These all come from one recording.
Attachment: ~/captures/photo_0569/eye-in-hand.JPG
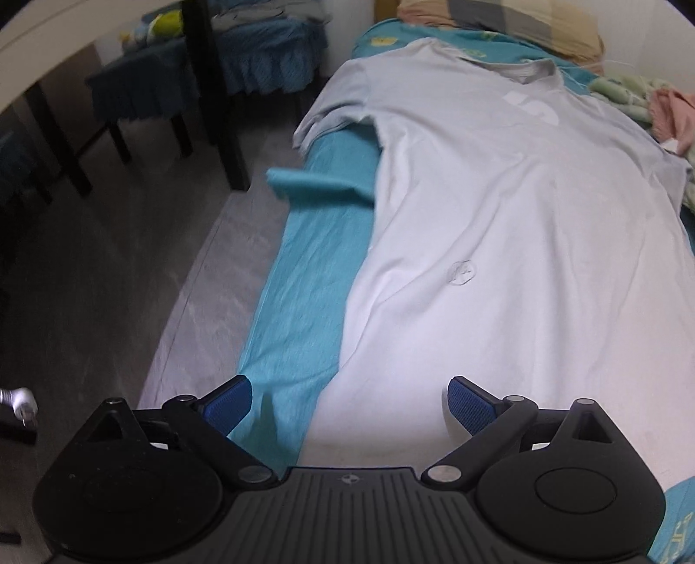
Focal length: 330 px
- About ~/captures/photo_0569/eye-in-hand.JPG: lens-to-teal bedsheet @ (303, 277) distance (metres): 0.241
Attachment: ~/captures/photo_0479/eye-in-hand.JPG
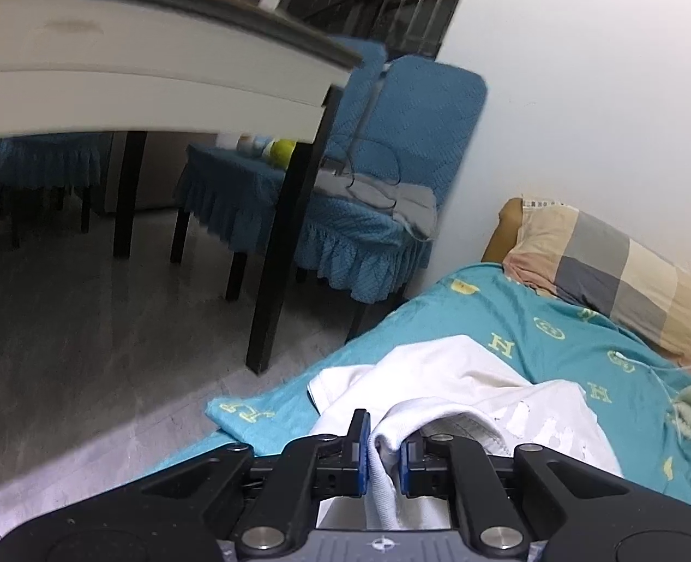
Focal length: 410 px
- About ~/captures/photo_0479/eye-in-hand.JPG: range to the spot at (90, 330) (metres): 0.951
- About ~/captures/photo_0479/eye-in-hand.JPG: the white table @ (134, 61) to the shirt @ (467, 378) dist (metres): 0.536
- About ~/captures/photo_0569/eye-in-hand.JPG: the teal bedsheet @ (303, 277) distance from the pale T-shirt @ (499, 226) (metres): 0.157
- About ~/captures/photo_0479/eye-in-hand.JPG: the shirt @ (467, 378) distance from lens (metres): 0.401
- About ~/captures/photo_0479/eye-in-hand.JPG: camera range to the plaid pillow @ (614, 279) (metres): 0.885
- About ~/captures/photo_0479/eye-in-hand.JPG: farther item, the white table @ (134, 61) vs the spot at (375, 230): spot at (375, 230)
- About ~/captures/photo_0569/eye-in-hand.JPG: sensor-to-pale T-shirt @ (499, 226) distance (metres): 0.228
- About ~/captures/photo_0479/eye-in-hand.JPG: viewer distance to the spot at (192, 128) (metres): 0.533
